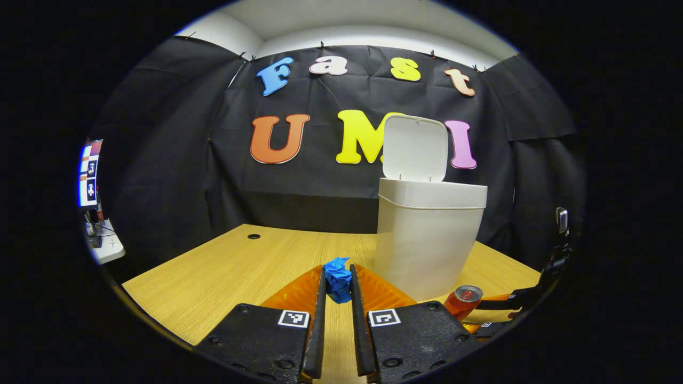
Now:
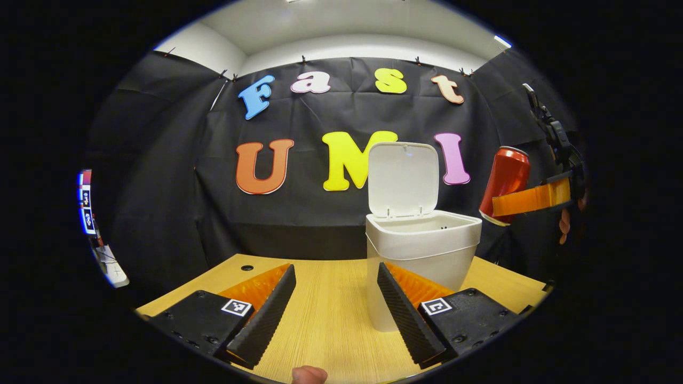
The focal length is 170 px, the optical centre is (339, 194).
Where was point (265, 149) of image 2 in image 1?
[282, 122]
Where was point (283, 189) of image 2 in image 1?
[297, 159]
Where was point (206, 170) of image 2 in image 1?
[220, 141]
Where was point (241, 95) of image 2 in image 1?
[259, 74]
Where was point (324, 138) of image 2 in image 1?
[340, 115]
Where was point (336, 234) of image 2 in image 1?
[345, 206]
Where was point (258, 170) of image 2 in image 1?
[273, 141]
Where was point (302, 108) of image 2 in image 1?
[320, 87]
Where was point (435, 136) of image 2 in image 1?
[445, 122]
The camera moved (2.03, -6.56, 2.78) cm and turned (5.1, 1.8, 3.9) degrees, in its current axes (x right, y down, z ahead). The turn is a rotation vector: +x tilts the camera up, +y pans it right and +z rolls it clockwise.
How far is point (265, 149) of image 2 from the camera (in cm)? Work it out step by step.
Match in image 1: (282, 122)
Lens distortion: too large to triangulate
Estimated depth ≈ 70.4 cm
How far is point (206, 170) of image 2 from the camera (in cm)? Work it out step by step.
Match in image 1: (220, 141)
Lens distortion: too large to triangulate
Estimated depth ≈ 63.8 cm
